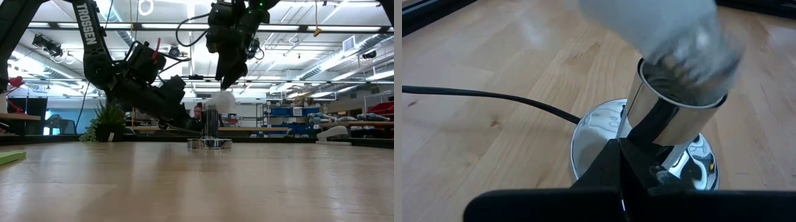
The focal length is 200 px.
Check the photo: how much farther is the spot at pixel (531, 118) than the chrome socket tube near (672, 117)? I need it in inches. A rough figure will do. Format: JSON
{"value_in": 3}
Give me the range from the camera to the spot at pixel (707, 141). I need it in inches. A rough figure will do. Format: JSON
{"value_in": 6}
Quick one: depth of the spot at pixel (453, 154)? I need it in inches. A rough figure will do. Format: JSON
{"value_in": 5}
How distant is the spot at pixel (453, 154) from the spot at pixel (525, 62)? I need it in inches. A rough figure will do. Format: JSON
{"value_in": 4}
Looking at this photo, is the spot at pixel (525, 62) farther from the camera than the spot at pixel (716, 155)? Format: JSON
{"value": true}
